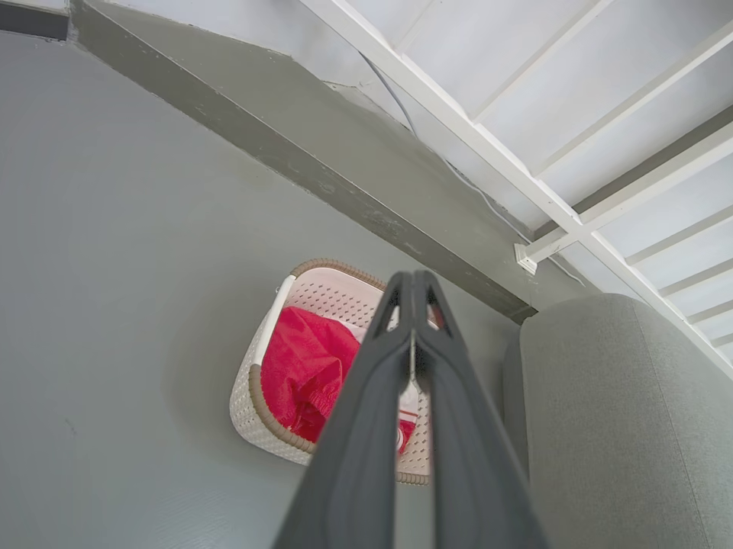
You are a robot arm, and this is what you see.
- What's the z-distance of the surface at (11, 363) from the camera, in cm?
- 39.0 cm
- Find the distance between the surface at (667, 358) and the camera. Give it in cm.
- 53.7 cm
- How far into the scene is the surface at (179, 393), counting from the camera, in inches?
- 18.1 in
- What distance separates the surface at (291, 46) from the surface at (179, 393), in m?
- 0.692 m
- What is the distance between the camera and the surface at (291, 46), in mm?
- 769 mm
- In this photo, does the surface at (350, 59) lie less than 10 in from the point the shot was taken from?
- no
